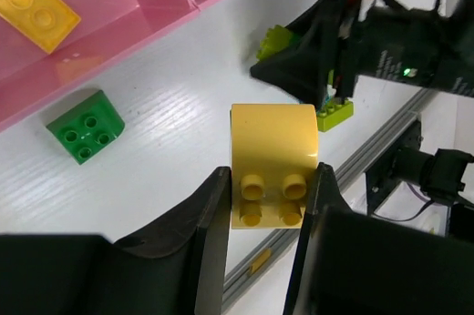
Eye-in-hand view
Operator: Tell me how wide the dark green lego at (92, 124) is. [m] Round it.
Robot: 0.05 m, roughly.
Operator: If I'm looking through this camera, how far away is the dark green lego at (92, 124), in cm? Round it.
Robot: It's 26 cm away.
